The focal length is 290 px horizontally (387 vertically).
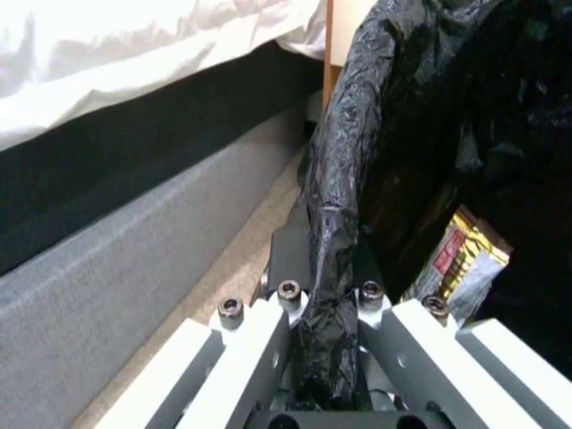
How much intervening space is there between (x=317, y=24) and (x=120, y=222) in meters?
0.478

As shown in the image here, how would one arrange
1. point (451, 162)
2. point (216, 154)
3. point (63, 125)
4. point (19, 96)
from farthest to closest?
point (216, 154) > point (63, 125) > point (19, 96) > point (451, 162)

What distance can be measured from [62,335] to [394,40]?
1.470 ft

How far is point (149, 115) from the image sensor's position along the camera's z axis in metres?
0.405

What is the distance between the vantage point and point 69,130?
324 mm

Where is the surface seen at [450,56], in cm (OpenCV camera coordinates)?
(7.4, -5.6, 13.4)

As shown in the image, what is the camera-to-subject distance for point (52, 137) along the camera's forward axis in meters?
0.313

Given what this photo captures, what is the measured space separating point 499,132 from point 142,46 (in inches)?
13.98

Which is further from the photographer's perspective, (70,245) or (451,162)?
(70,245)

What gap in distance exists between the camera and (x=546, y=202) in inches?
8.19

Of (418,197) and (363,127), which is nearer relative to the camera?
(363,127)

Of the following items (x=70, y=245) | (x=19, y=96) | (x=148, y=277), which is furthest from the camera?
(x=148, y=277)

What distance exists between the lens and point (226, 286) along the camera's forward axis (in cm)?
58.5

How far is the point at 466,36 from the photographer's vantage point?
0.425ft

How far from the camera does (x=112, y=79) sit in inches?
12.50

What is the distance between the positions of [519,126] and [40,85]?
39.6 centimetres

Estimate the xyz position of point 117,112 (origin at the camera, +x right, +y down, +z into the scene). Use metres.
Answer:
(-0.215, -0.098, 0.365)

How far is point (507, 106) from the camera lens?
177mm

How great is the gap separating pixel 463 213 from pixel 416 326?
0.663 ft

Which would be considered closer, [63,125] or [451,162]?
[451,162]

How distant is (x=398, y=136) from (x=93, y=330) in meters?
0.440

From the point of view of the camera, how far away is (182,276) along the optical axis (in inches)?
21.38

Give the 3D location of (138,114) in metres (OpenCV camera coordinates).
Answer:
(-0.201, -0.104, 0.390)
